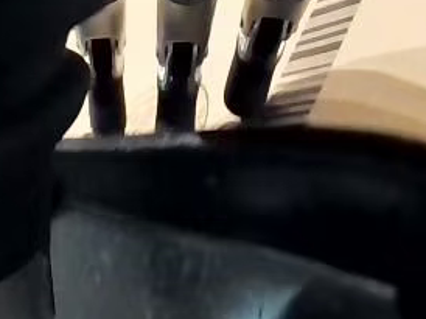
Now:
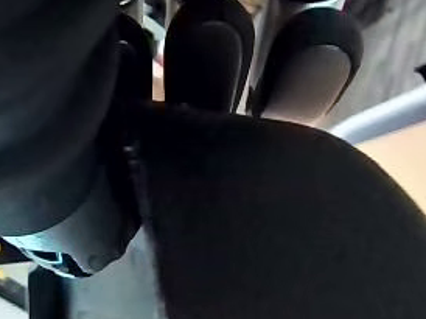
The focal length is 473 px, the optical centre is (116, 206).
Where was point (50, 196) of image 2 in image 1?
on the gripper
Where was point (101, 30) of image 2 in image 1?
on the gripper
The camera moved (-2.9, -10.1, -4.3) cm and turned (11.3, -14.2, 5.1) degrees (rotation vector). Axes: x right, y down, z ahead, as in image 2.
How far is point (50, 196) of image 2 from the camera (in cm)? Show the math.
In image 1: it moves with the camera, so can't triangulate
Depth by eye ~ 6.9 cm
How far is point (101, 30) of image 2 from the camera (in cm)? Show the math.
In image 1: it moves with the camera, so can't triangulate
Depth by eye ~ 5.8 cm
